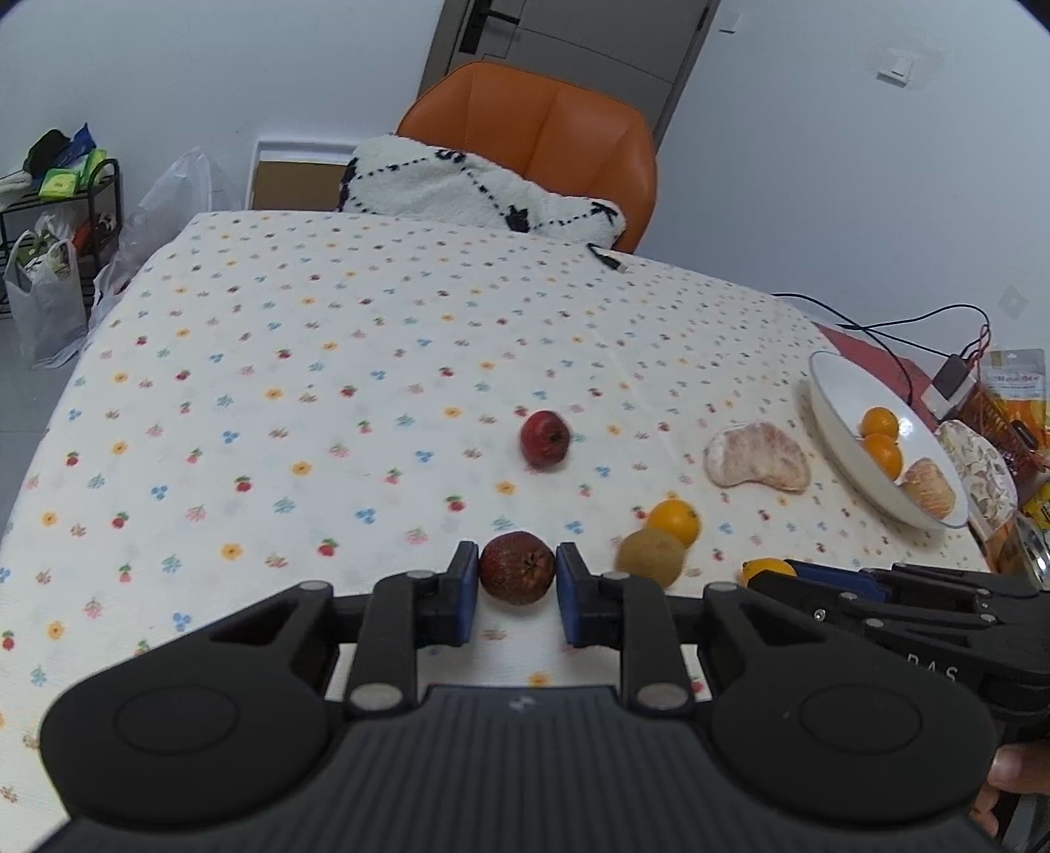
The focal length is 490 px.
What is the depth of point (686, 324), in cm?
41.3
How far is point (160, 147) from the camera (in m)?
1.04
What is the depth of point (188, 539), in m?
0.15
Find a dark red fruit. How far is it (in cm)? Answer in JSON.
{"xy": [516, 569], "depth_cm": 15.0}
